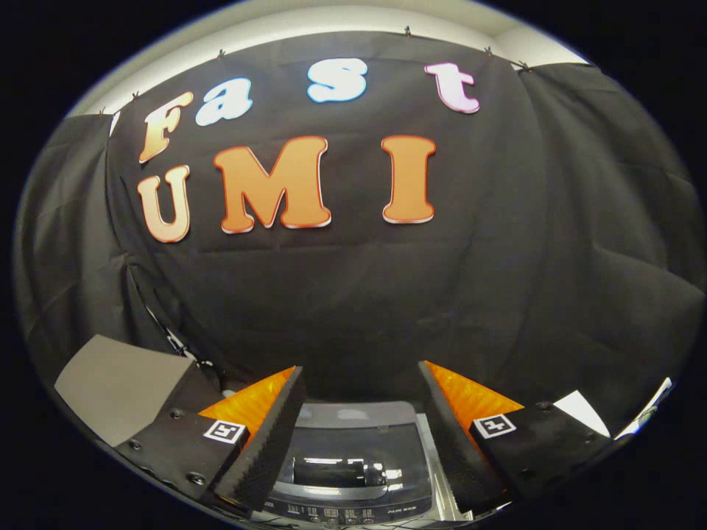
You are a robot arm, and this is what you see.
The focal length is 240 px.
Please tell me the depth of the spot at pixel (468,185) as seen from the camera. Use centimetres. Number only.
66.0

please estimate depth for the spot at pixel (487,158)
Use centimetres. Number only.
62.5

Estimate depth: the spot at pixel (294,213). Use centimetres. Number only.
69.2

Length of the straight line joining the spot at pixel (216,341) and the spot at pixel (414,180)? Use centimetres. Number only.
111.2

Identify whichever of the spot at pixel (376,338) and the spot at pixel (414,180) lies farther from the camera.
spot at pixel (376,338)

I want to know how far the spot at pixel (216,341) is from the camera. Use centimetres. Number only.
91.7

Say the depth of the spot at pixel (283,226). Use centimetres. Number only.
70.6

distance from the spot at pixel (294,213) to the spot at pixel (283,226)? Use centimetres. Number only.
5.9

